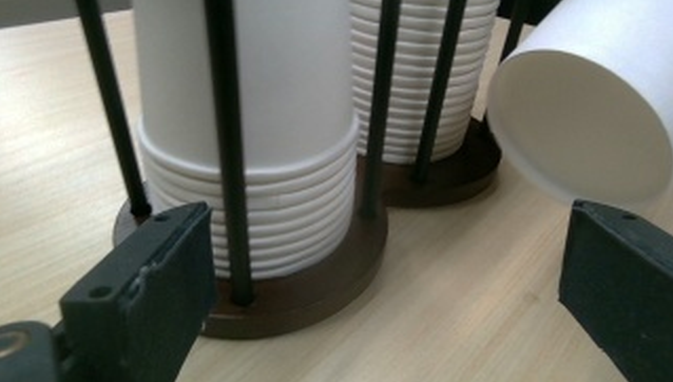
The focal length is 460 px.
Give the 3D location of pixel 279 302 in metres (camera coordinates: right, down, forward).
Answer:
(-0.019, 0.037, 0.150)

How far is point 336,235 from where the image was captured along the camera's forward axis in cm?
16.8

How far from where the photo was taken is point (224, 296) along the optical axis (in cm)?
15.1

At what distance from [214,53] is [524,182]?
0.192 m

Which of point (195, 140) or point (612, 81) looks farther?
point (195, 140)

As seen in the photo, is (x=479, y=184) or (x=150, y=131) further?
(x=479, y=184)

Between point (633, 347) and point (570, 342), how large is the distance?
0.098 metres

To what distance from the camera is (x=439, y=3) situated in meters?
0.181

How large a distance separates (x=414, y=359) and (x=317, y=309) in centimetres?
3.6

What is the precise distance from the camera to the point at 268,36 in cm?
11.7

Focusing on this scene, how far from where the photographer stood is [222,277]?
15.7 centimetres

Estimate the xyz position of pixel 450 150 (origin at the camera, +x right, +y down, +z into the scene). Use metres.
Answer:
(0.058, -0.020, 0.231)

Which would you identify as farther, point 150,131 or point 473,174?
point 473,174

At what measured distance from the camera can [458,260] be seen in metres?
0.189

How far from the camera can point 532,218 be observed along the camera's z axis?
0.215m

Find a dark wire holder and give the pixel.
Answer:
(319, 283)

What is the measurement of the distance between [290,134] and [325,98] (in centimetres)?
1.5

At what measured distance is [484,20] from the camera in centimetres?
19.5
